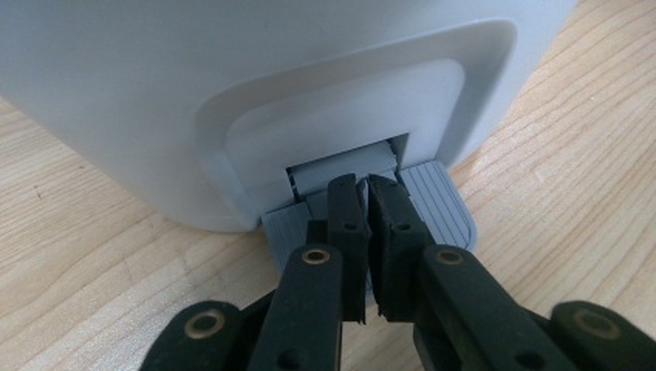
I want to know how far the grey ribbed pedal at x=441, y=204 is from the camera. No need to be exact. About 10 centimetres
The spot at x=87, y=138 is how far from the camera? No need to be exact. About 7 centimetres
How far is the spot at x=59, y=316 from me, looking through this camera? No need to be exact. About 12 centimetres
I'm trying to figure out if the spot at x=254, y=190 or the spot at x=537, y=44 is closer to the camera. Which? The spot at x=537, y=44
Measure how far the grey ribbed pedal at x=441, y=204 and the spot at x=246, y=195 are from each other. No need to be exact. About 6 centimetres
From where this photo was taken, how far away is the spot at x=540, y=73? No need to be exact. About 16 centimetres
